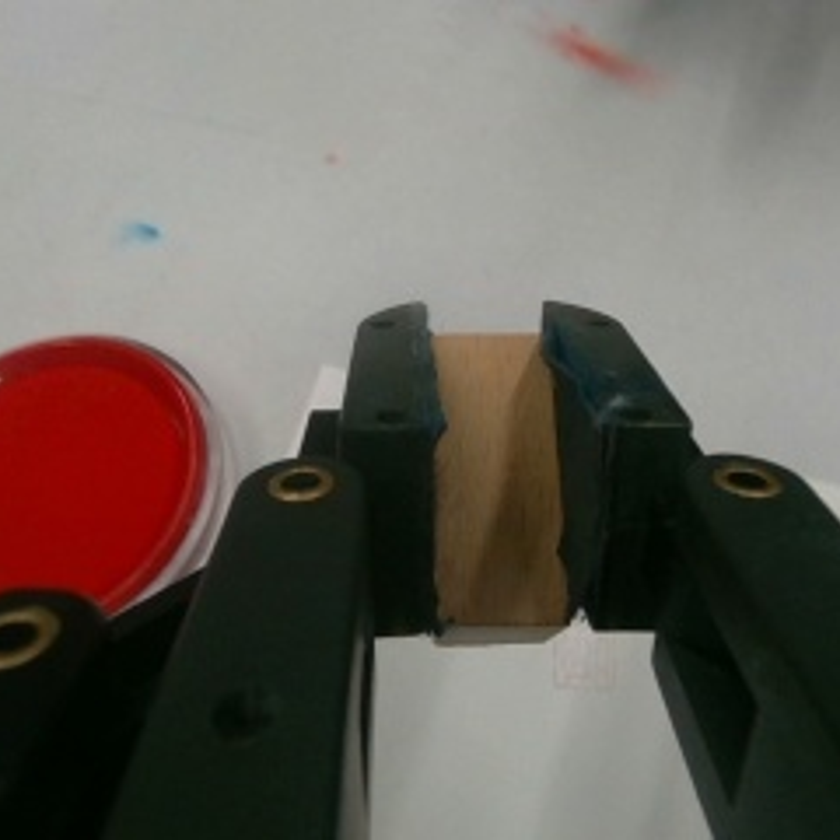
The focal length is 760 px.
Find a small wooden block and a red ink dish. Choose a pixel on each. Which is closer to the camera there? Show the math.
Small wooden block: at (498, 481), depth ≈ 9.7 cm
Red ink dish: at (43, 477), depth ≈ 17.3 cm
Compare the depths: 9.7 < 17.3
Closer to the camera: small wooden block
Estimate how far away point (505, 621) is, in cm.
9.1
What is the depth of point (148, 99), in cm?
24.8
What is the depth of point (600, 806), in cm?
14.6
